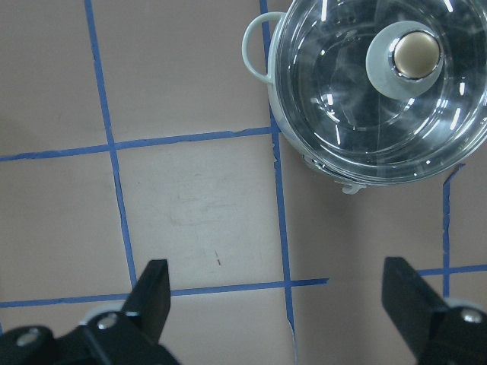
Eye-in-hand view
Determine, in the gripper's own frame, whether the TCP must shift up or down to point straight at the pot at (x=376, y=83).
up
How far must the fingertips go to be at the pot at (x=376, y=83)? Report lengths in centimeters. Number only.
24.0
